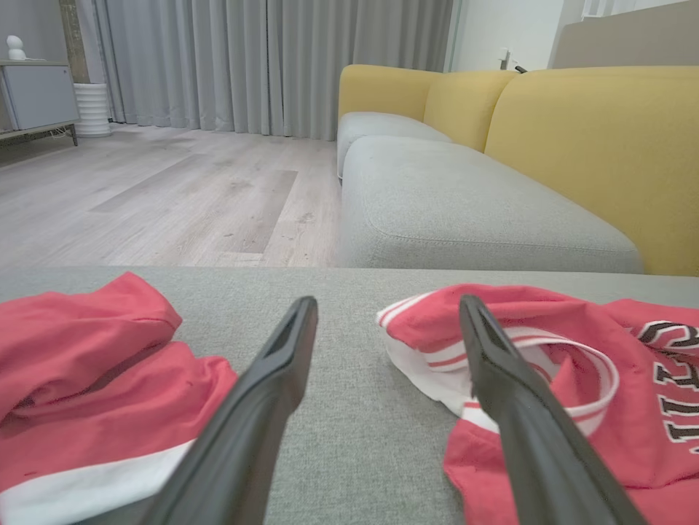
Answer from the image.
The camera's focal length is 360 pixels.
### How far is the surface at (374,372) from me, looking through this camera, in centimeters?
23.0 cm, roughly.

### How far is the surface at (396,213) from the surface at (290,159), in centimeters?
Approximately 208.1 cm.

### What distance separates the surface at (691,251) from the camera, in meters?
Estimated at 0.574 m.

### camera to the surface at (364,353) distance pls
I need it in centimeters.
Roughly 24.7 cm.

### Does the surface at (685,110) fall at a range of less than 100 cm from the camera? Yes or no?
yes

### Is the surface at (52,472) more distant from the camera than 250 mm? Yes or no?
no

